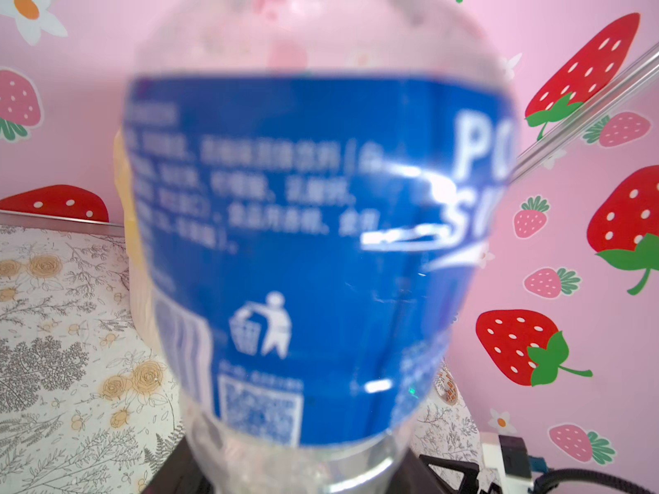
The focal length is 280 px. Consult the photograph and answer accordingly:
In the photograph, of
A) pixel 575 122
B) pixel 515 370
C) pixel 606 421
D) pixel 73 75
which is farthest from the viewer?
pixel 515 370

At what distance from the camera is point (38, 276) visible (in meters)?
0.351

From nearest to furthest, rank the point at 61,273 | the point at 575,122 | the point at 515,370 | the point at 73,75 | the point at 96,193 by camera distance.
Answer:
the point at 73,75 < the point at 61,273 < the point at 96,193 < the point at 575,122 < the point at 515,370

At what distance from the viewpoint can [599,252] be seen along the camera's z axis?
648 mm

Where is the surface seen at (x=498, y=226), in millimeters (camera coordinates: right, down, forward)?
(437, -47, 795)

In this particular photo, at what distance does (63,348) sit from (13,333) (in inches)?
2.38

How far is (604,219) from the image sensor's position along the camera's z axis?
2.127ft

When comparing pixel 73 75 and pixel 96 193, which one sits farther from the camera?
pixel 96 193

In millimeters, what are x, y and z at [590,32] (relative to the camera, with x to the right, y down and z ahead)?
(420, -327, 532)

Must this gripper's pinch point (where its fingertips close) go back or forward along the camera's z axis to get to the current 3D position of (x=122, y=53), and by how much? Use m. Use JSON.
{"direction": "forward", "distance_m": 0.217}

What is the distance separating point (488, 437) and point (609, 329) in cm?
44.8

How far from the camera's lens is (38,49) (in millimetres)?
276

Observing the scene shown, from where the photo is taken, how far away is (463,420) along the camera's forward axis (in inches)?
27.87

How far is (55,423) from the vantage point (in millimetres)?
286

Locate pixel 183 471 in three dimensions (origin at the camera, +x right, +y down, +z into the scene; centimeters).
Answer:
(-3.4, 4.9, 5.9)

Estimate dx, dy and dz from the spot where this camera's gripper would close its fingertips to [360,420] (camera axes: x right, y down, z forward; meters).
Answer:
(0.023, 0.000, 0.003)

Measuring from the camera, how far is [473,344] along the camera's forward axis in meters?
0.810

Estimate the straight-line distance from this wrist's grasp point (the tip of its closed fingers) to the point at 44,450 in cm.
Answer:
40.0

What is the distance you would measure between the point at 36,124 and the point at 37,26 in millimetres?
116

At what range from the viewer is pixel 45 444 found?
0.891ft

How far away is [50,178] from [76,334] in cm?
22.8

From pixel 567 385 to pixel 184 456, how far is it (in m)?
0.844

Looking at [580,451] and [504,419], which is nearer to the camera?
[580,451]

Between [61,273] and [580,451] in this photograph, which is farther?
[580,451]

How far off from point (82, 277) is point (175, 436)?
26.9cm

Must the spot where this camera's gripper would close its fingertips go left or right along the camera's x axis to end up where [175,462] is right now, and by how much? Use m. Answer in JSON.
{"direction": "left", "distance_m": 0.024}

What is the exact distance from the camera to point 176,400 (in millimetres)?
374
